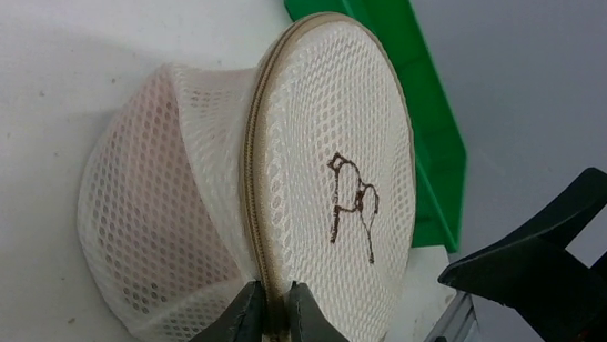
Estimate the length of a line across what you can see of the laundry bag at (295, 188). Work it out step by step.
Actual span ≈ 17.4 cm
Edge pixels: (79, 205), (413, 179)
Span in the image = √((413 − 79)² + (205 − 179)²) = 335 px
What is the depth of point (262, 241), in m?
0.140
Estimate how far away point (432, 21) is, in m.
0.722
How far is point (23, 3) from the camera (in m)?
0.212
